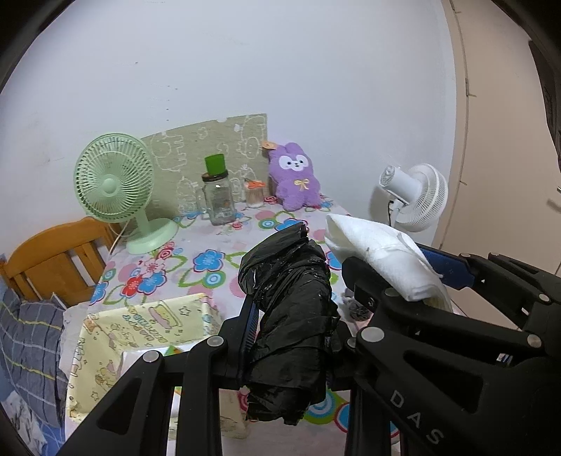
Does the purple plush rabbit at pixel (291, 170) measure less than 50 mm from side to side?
No
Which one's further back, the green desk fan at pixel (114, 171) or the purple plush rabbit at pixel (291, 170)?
purple plush rabbit
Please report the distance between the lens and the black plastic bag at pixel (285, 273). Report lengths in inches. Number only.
3.9
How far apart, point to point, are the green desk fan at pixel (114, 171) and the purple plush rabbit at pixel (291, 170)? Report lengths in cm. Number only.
46.8
